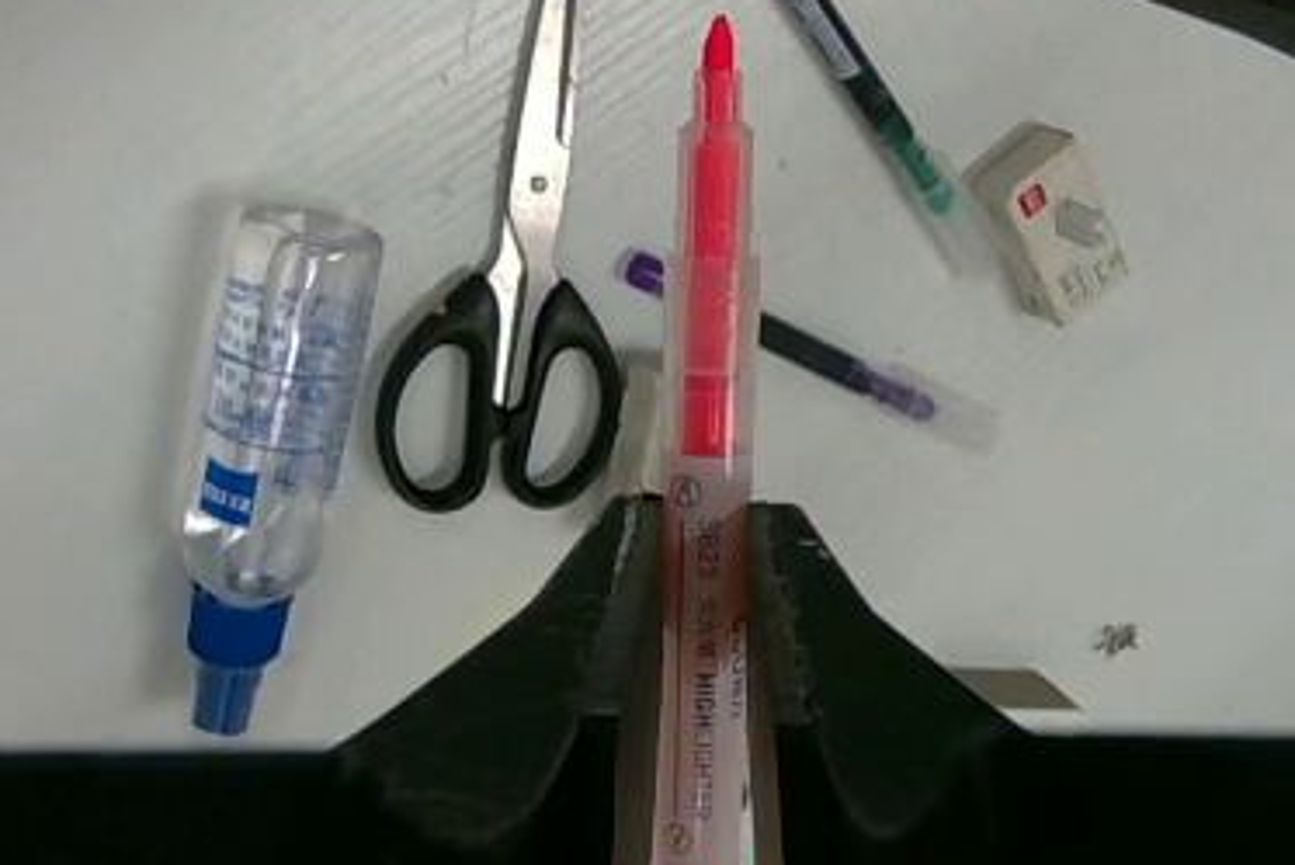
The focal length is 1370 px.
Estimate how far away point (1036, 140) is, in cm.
39.8
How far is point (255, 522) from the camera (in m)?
0.303
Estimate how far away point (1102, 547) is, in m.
0.479
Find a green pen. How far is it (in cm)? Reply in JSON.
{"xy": [838, 67], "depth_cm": 35.7}
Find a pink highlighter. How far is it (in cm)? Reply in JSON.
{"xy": [709, 314], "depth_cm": 14.2}
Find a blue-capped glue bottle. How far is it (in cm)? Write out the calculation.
Pixel: (265, 449)
Endpoints: (201, 459), (334, 486)
Span in pixels = sqrt((334 - 201)^2 + (486 - 459)^2) = 136 px
Physical span ≈ 3.0 cm
Depth = focal length * physical span / span in pixels = 1370 * 3.0 / 136 = 30.2 cm
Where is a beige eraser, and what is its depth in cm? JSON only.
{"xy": [1050, 220], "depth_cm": 39.7}
